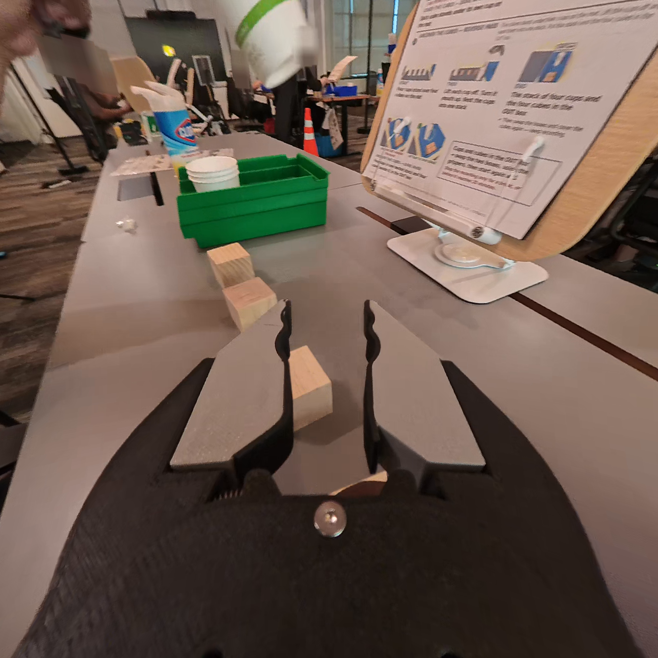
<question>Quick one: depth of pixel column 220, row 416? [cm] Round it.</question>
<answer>7cm or so.</answer>
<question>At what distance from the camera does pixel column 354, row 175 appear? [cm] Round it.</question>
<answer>The camera is 87cm from pixel column 354, row 175.</answer>
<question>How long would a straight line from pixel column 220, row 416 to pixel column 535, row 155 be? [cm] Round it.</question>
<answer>Close to 35cm.</answer>
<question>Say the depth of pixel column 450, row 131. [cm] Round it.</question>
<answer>The camera is 33cm from pixel column 450, row 131.</answer>
